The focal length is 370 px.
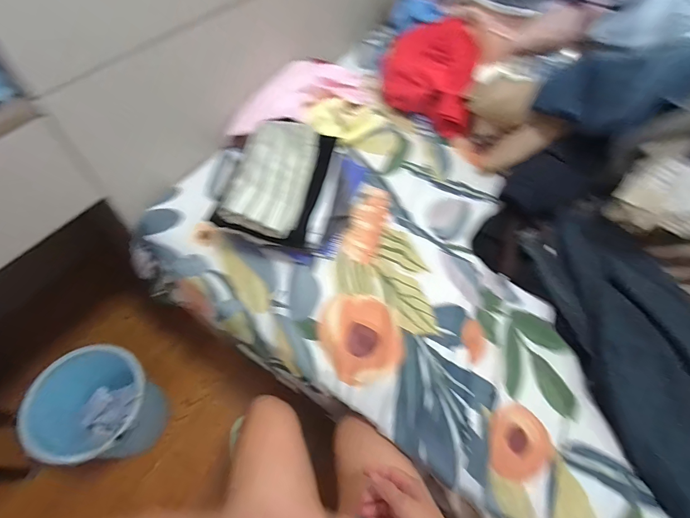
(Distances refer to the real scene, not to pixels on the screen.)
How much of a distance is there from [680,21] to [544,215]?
1.459 feet

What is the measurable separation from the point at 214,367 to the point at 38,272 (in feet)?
1.828

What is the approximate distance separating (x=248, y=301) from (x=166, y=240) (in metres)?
0.218

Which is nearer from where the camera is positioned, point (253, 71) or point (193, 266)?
point (193, 266)

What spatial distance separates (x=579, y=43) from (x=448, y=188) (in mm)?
443

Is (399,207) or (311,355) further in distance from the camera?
(399,207)

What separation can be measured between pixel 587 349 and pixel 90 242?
1.261 meters

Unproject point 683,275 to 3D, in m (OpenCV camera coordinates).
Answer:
(0.543, 0.026, 0.590)

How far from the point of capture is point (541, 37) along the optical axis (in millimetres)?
843

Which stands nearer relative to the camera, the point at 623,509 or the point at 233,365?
the point at 623,509

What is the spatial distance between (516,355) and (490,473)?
0.191m

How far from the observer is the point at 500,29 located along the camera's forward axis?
85.5cm

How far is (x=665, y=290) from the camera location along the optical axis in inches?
23.81

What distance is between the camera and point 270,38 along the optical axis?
84.4 centimetres

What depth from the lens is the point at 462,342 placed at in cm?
63.2

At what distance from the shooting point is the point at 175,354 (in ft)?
3.792

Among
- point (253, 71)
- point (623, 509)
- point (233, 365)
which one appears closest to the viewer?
point (623, 509)

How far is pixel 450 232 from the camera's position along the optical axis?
0.764 metres

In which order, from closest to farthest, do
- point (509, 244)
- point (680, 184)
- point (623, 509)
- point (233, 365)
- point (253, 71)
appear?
point (623, 509)
point (680, 184)
point (509, 244)
point (253, 71)
point (233, 365)

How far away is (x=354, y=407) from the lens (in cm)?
61.2

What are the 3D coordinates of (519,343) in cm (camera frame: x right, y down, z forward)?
(30.4, 14.8, 64.0)

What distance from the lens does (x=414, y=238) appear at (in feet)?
2.395

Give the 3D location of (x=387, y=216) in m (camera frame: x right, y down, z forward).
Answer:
(0.086, -0.087, 0.753)
